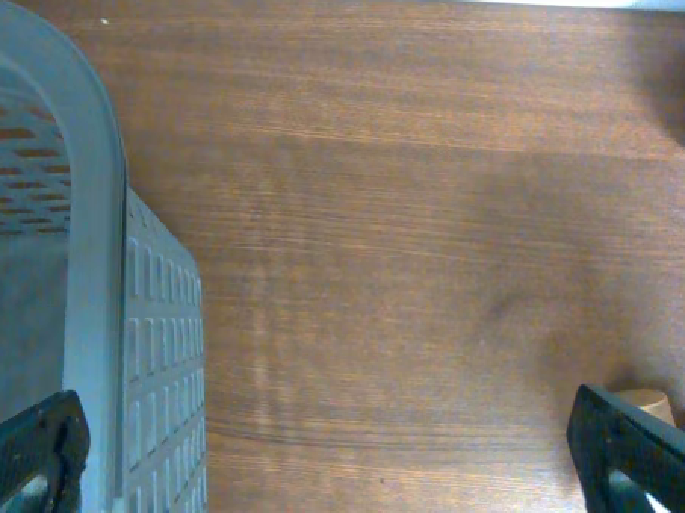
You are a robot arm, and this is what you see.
L/R offset to the grey plastic basket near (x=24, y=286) from the tips?
Laterally, the grey plastic basket lies away from the gripper tips by 0.271 meters left.
Estimate how much forward motion is left before the fingertips draw level with the grey plastic basket.
Along the gripper's pointing direction, the grey plastic basket lies ahead of the fingertips by 0.297 meters.
